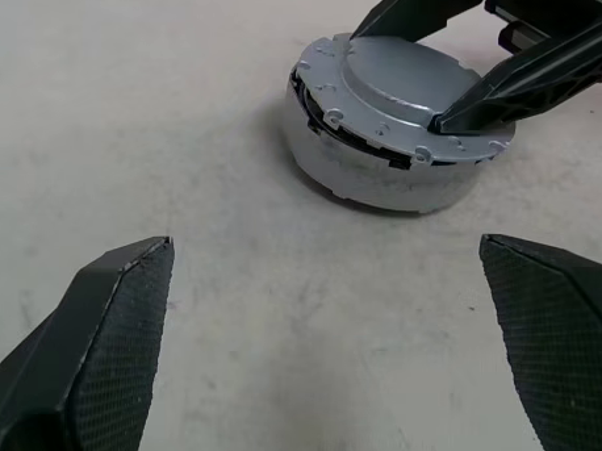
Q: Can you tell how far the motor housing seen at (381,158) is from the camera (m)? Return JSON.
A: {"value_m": 0.179}
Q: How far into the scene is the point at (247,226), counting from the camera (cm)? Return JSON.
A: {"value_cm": 19.2}
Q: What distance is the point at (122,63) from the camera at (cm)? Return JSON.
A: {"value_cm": 25.2}
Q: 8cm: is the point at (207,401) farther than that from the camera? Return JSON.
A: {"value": true}
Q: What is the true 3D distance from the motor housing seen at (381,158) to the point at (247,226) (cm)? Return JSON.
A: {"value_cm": 5.4}
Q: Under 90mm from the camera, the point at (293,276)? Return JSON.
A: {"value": false}
